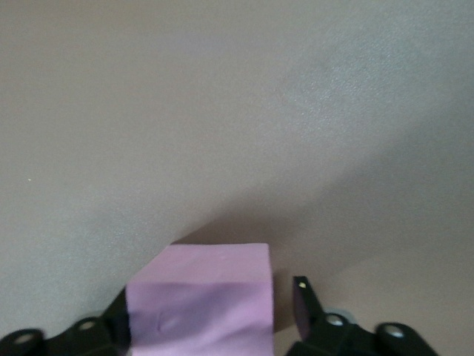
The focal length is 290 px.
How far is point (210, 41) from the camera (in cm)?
17.3
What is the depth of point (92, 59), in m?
0.18
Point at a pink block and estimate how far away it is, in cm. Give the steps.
Position in the image: (200, 300)
Opposite edges: (127, 299), (272, 299)
Span in pixels = 272 - 127 = 145 px
Physical span ≈ 6.2 cm
Depth = focal length * physical span / span in pixels = 290 * 6.2 / 145 = 12.4 cm
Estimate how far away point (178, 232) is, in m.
0.18
